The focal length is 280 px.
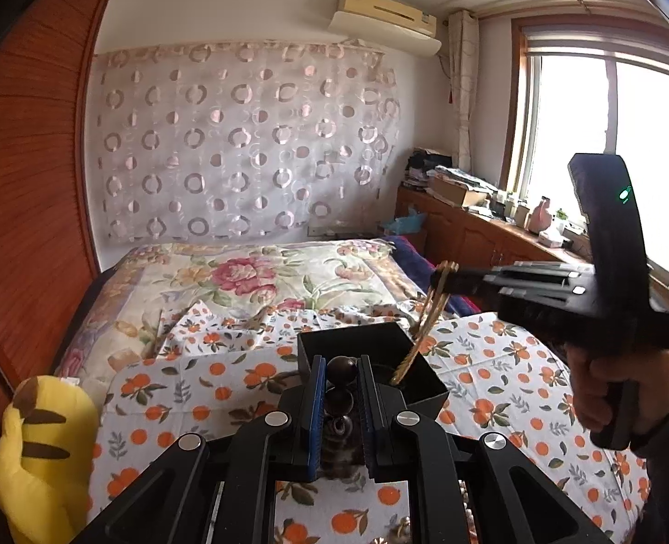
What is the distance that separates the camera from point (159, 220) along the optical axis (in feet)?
5.817

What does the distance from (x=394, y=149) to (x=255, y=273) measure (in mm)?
1636

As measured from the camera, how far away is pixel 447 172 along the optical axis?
5.778 ft

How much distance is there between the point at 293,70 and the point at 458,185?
1403mm

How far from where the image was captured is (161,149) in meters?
1.570

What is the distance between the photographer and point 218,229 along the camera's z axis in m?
1.971

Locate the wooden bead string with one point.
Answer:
[341,372]

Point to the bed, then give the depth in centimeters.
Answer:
(503,386), 32.3 centimeters

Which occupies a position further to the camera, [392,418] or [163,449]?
[163,449]

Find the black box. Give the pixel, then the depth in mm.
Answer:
(423, 386), 285 mm

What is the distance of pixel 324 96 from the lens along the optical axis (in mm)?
1788

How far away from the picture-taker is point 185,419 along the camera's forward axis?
9.74 inches

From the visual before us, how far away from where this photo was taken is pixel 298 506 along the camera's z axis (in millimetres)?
181

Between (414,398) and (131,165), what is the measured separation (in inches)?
85.19

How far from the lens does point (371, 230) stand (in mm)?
2354

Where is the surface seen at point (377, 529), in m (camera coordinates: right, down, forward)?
(0.035, 0.215, 0.163)

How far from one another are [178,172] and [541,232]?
2.292 meters

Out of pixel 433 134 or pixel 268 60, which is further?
pixel 433 134

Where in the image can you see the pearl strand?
(423, 335)

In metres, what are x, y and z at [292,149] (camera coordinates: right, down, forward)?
(-0.305, -0.891, 1.909)

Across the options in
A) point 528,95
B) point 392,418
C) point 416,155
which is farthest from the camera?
point 416,155
